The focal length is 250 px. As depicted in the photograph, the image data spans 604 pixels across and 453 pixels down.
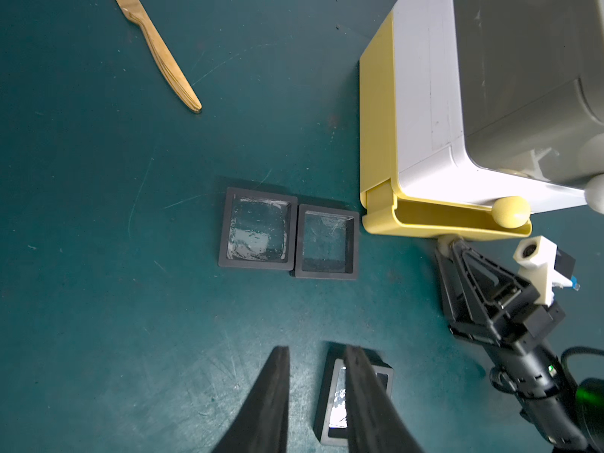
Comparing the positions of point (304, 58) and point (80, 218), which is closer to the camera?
point (80, 218)

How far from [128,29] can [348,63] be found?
23.5 centimetres

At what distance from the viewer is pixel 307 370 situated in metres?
0.25

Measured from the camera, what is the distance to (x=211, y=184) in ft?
0.82

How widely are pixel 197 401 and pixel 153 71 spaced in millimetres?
285

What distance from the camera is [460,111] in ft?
0.54

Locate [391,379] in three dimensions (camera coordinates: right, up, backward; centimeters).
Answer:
(9.3, -14.8, -26.0)

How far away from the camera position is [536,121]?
0.389 ft

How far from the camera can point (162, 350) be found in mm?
223

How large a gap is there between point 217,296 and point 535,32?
27.7 centimetres

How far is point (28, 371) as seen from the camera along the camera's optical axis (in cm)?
20.0

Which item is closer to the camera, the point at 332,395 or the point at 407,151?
the point at 407,151

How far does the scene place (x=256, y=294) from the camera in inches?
9.78

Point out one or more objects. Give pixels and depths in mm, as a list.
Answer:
- wooden knife [159, 59]: 251 mm

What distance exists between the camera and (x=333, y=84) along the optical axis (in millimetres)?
305

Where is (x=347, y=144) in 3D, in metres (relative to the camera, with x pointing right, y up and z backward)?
(0.055, 0.092, -0.299)

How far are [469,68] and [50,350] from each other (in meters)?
0.35

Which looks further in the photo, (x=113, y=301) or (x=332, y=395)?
(x=332, y=395)
